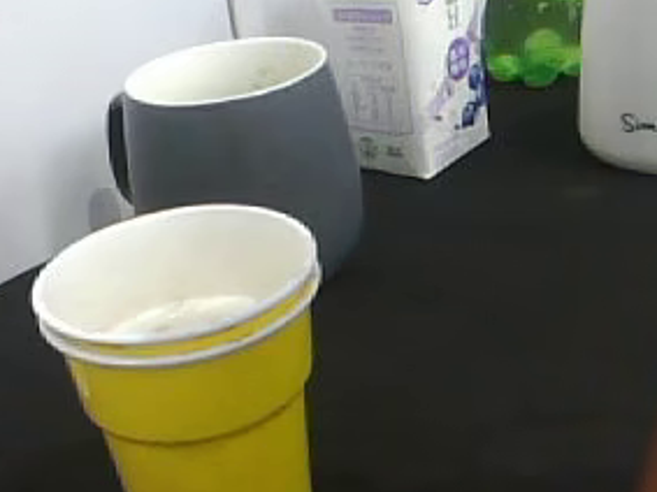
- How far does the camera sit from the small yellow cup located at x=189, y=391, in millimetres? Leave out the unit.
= 267
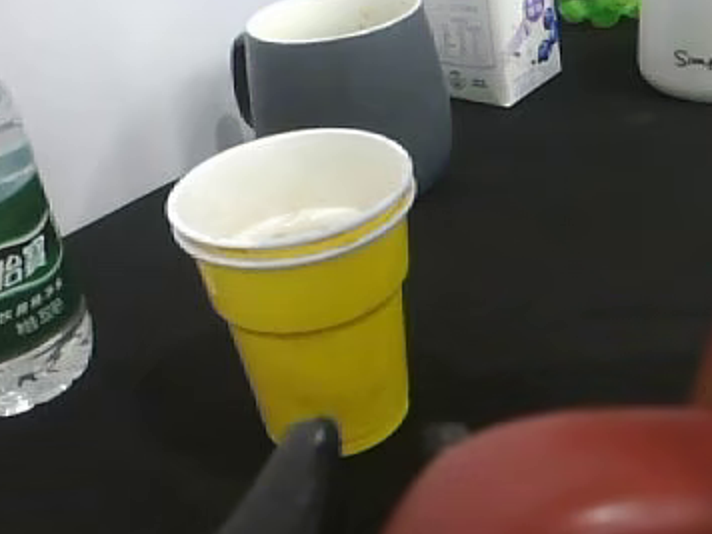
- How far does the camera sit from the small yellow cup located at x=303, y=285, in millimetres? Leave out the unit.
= 270
